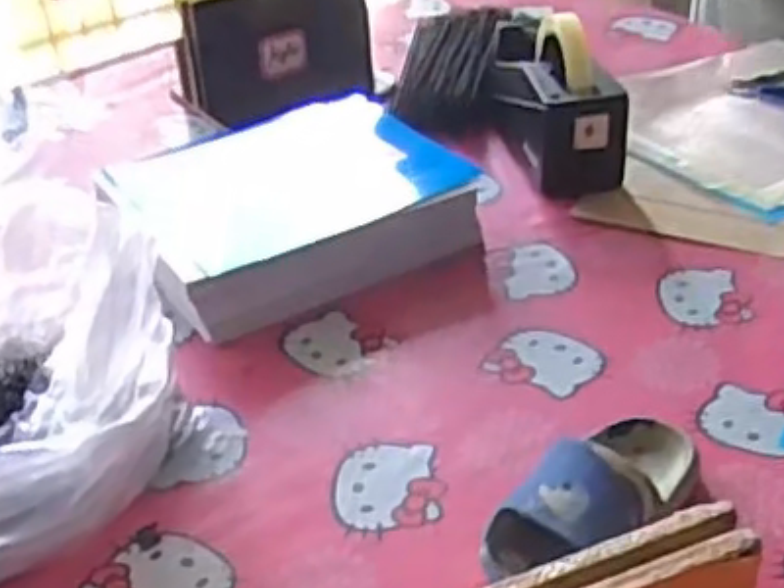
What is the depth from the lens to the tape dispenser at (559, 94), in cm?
106.5
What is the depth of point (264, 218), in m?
0.94
